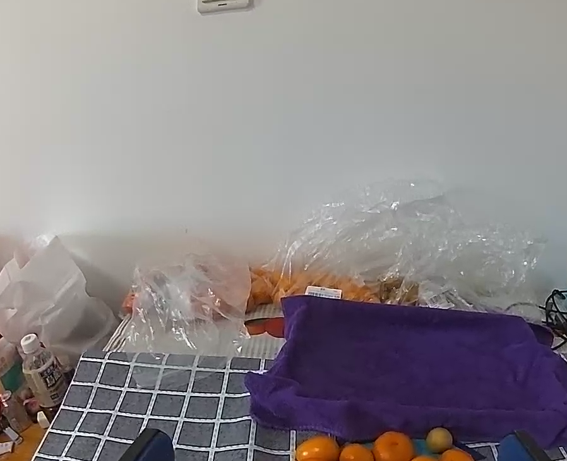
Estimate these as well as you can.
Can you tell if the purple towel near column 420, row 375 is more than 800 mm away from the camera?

no

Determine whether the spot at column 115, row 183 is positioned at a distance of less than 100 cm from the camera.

yes

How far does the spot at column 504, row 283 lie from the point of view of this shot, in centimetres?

57.1 cm

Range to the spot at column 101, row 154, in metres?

0.656 m

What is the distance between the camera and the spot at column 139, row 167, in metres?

0.658 m

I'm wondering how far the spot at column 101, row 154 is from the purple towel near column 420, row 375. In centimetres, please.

64.0 cm

